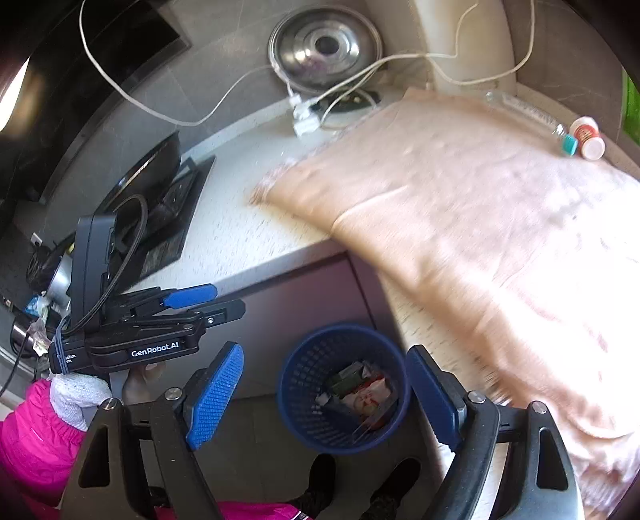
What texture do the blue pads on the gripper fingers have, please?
Small raised bumps
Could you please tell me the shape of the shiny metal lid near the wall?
The metal lid is round.
So how far away from us is the beige towel at [460, 208] in this picture? (Unit: m)
0.218
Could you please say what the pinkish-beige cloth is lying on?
The countertop
Does the point at [297, 366] lie farther from the camera than the speckled white countertop at [232, 240]?
yes
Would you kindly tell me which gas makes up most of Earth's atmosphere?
Nitrogen
